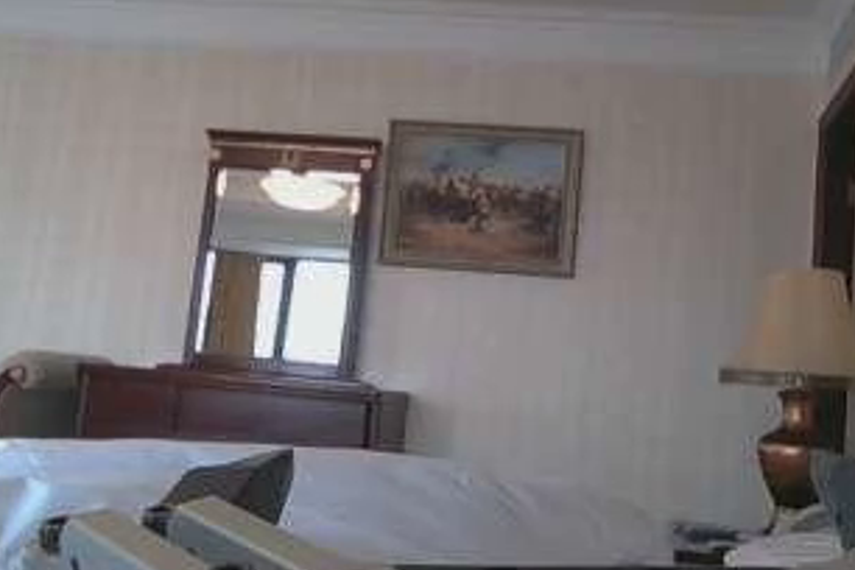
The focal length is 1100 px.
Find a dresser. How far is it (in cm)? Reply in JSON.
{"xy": [121, 400], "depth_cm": 387.4}
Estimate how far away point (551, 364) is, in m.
4.172
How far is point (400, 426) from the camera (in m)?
4.132
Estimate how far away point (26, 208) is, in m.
4.483
